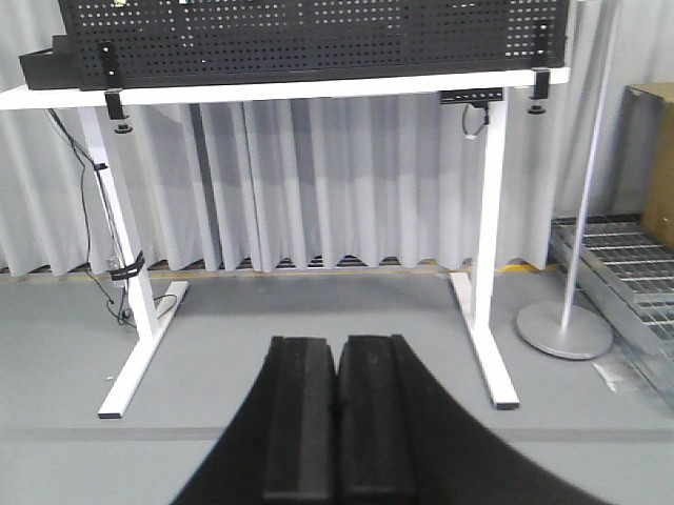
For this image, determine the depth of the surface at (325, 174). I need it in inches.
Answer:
I'd say 73.6 in.
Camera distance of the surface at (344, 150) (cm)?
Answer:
Close to 187.5 cm.
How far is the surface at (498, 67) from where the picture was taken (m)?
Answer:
It's about 1.073 m away.
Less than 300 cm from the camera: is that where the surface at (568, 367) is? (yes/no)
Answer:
Yes.
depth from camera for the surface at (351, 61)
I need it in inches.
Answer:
The surface at (351, 61) sits about 41.8 in away.
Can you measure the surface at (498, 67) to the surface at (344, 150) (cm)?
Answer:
Best guess: 85.7 cm.
